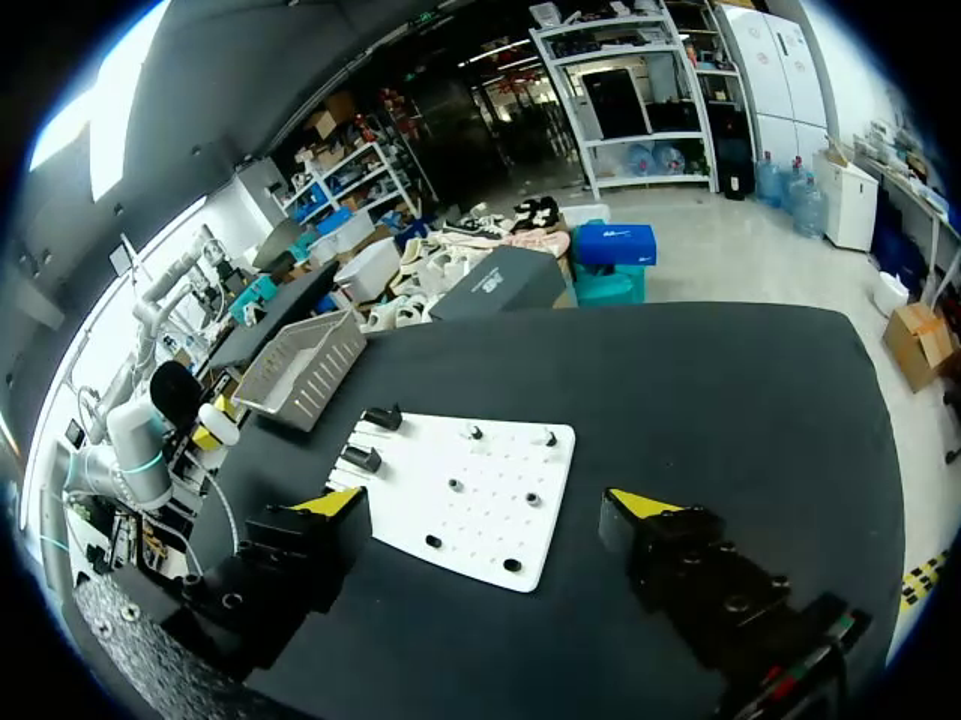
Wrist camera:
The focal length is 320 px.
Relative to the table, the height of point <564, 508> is 0.0 centimeters.
